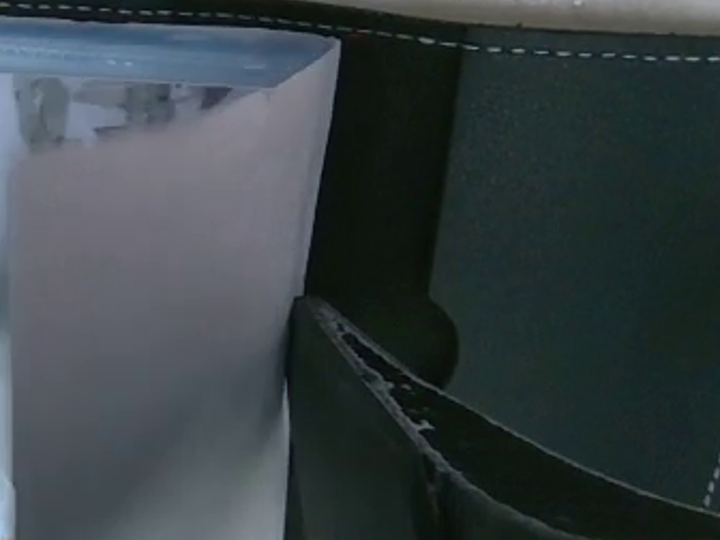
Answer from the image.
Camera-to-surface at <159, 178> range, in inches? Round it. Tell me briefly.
Looks like 4 in.

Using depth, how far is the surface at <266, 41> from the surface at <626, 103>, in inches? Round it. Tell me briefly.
Roughly 2 in.

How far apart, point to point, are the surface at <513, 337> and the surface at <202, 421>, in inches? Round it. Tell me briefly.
Around 2 in, point to point.

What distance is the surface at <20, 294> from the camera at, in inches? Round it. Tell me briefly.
4 in.

